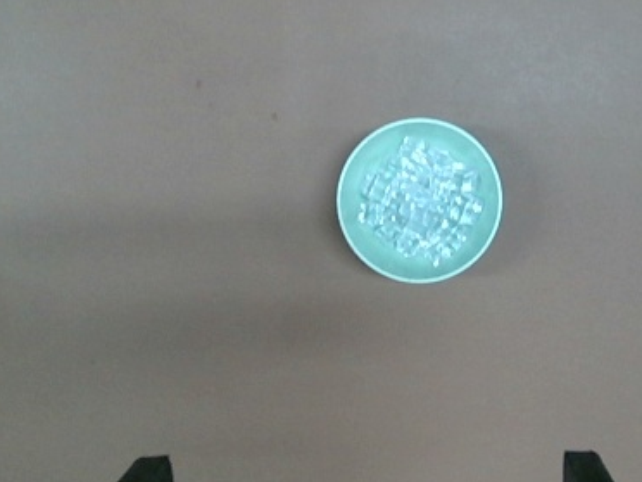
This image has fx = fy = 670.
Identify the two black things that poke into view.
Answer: gripper fingertips
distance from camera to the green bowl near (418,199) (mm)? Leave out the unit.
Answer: 564
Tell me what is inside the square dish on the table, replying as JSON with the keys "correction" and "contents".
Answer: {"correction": "the dish is round, not square", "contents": "small clear, shiny pieces"}
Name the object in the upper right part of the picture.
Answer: a bowl
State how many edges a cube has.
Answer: 12 edges
